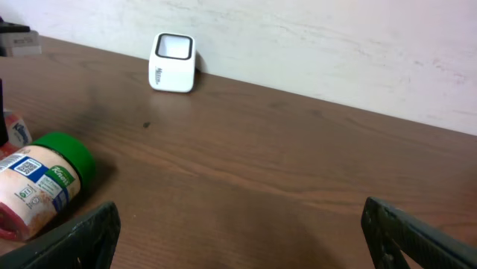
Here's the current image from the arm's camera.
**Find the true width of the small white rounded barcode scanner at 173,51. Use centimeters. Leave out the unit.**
8.6

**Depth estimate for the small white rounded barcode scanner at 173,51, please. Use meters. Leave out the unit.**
0.493

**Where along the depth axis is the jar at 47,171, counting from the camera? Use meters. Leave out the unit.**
0.210

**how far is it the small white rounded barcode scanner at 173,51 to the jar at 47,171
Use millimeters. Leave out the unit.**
349

